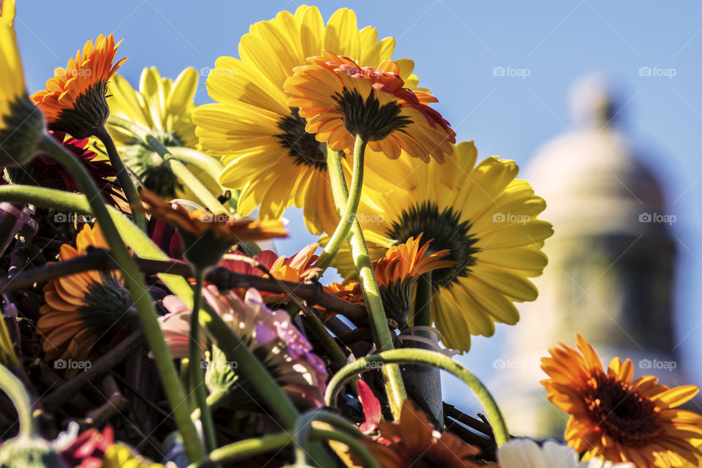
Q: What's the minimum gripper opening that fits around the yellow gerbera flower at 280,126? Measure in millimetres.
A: 113
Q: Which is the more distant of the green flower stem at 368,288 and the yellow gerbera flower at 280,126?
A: yellow gerbera flower
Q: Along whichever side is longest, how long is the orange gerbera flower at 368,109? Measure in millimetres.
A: 85
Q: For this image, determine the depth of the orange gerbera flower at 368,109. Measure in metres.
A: 0.549
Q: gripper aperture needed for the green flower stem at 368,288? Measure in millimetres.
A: 6
